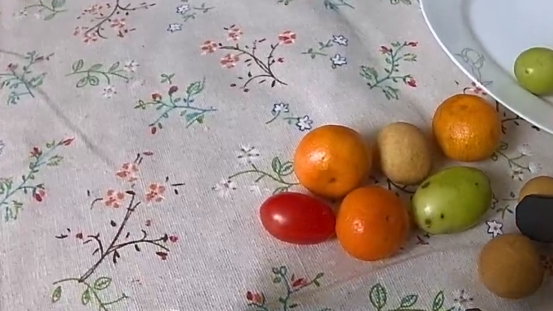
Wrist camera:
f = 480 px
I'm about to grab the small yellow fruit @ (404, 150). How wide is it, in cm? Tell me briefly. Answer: To fit around the small yellow fruit @ (404, 150), the fingers should spread 2.4 centimetres.
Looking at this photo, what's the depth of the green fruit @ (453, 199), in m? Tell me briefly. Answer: The green fruit @ (453, 199) is at a depth of 0.194 metres.
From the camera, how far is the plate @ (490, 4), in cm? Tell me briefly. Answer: In this image, the depth of the plate @ (490, 4) is roughly 30.0 centimetres.
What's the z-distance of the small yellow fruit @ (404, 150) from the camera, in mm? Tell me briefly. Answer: The depth of the small yellow fruit @ (404, 150) is 208 millimetres.
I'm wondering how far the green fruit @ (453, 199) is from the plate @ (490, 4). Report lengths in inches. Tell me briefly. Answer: Measured point to point, the plate @ (490, 4) and the green fruit @ (453, 199) are 7.2 inches apart.
